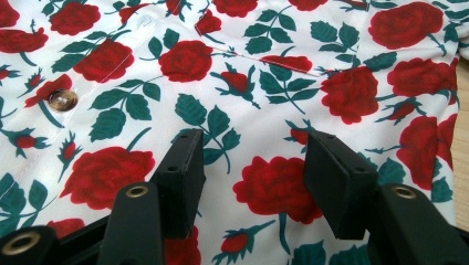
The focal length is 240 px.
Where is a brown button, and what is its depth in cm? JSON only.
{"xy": [62, 99], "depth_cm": 15.2}
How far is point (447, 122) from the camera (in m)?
0.133
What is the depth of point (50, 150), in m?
0.138
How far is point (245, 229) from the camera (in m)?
0.102
